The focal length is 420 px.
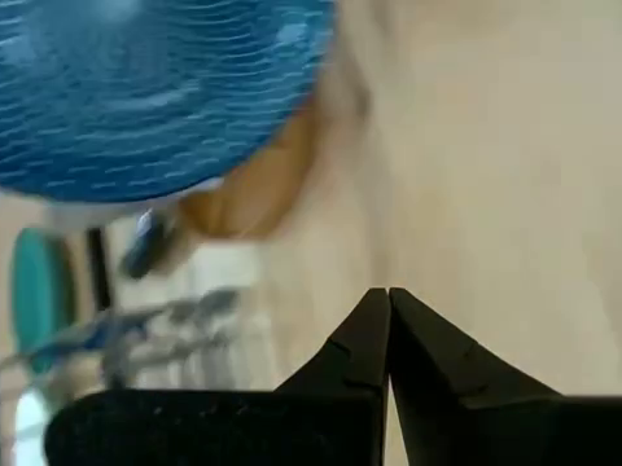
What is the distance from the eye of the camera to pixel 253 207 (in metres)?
0.366

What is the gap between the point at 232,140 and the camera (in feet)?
0.667

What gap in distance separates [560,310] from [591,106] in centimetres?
10.1

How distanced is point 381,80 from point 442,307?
153 mm

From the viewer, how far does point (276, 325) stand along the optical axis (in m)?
0.345

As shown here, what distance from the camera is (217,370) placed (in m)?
0.401

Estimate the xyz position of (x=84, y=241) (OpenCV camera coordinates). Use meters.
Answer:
(-0.337, 0.013, 0.644)

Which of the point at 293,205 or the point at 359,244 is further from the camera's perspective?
the point at 293,205

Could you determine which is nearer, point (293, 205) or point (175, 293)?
point (293, 205)

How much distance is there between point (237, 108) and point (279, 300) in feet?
0.588

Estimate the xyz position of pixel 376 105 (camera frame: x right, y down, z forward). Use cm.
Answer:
(4.4, -8.6, 28.1)

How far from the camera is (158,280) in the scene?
1.577 feet

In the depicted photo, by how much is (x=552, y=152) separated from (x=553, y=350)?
0.101 metres

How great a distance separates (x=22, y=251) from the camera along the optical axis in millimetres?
791

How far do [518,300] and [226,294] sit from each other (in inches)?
10.25

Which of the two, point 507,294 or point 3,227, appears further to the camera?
point 3,227

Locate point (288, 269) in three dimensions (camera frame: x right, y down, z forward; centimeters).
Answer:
(-1.8, 2.9, 33.6)

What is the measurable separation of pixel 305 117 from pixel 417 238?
0.436ft

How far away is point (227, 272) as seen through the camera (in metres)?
0.392

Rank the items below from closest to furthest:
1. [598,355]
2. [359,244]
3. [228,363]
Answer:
[598,355], [359,244], [228,363]

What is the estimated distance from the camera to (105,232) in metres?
0.585

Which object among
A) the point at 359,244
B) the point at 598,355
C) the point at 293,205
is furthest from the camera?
the point at 293,205

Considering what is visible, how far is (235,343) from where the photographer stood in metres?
0.383
